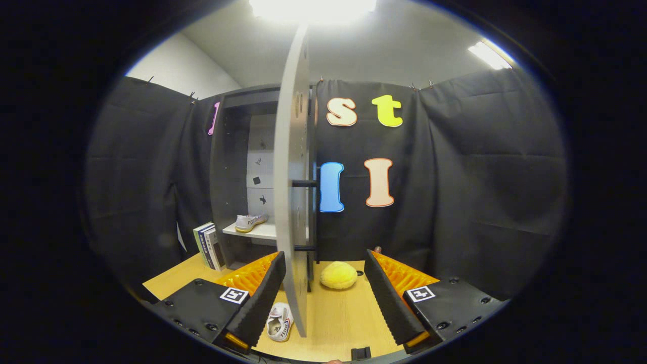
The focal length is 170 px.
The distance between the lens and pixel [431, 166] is 0.740 metres.
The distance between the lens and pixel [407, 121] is 0.746 metres.
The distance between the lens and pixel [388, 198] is 0.762 metres.
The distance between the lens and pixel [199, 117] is 0.733 metres.
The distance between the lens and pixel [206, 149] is 0.757 metres.
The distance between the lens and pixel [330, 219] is 0.756 metres.
